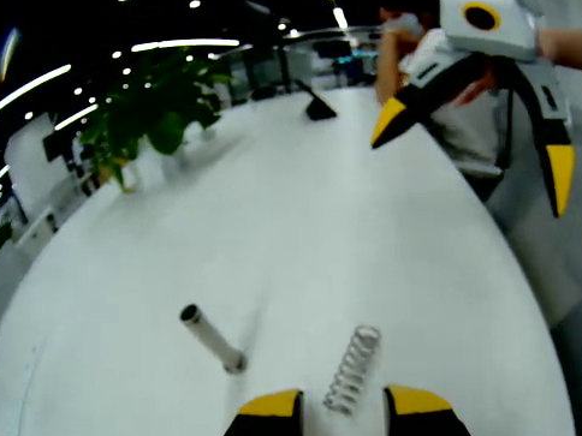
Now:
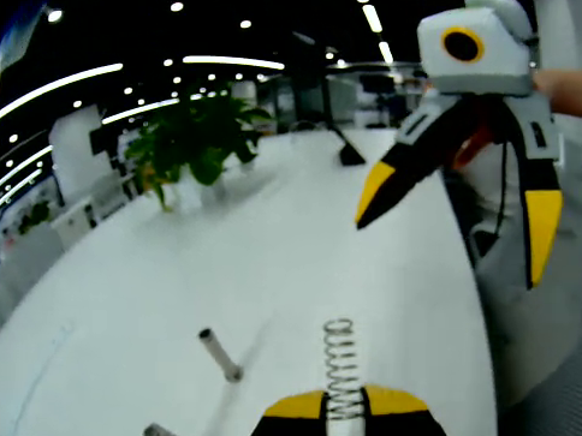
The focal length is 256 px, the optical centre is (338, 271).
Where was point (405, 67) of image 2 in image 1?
[360, 31]
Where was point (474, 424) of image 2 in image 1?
[536, 370]
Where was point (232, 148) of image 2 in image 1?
[192, 115]
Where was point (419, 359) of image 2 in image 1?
[460, 305]
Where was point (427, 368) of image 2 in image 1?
[472, 314]
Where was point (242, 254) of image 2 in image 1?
[217, 218]
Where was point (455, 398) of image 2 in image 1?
[510, 344]
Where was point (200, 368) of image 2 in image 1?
[189, 362]
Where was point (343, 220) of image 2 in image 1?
[325, 173]
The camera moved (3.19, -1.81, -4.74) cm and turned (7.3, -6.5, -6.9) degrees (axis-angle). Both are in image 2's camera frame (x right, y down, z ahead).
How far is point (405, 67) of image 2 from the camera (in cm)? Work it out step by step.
Match in image 1: (360, 31)
Lens distortion: too large to triangulate
Depth ≈ 384.5 cm
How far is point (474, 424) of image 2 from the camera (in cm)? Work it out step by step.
Match in image 1: (536, 370)
Lens distortion: too large to triangulate
Depth ≈ 14.3 cm
